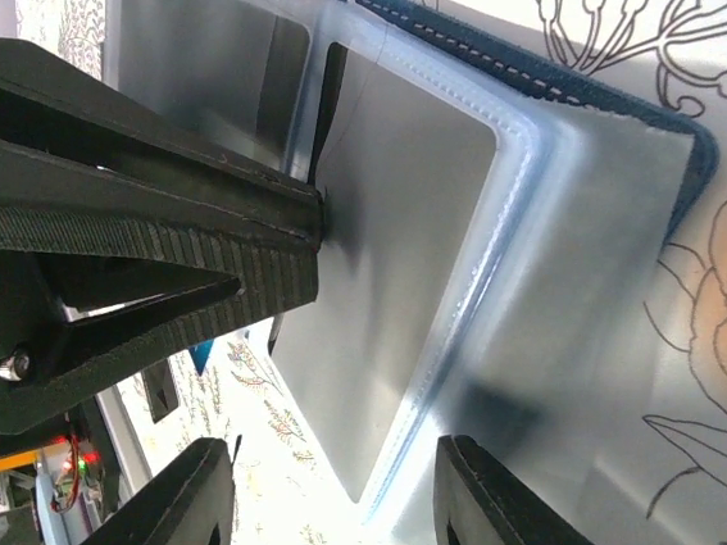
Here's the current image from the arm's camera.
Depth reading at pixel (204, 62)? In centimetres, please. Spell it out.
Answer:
thirteen centimetres
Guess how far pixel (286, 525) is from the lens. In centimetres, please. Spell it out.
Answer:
eighteen centimetres
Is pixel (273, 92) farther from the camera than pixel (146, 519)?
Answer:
yes
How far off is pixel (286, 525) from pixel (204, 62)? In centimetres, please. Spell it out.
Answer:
fourteen centimetres
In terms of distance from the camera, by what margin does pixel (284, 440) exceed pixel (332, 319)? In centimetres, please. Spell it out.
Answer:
five centimetres
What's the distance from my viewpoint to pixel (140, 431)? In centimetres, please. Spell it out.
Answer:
thirty-one centimetres
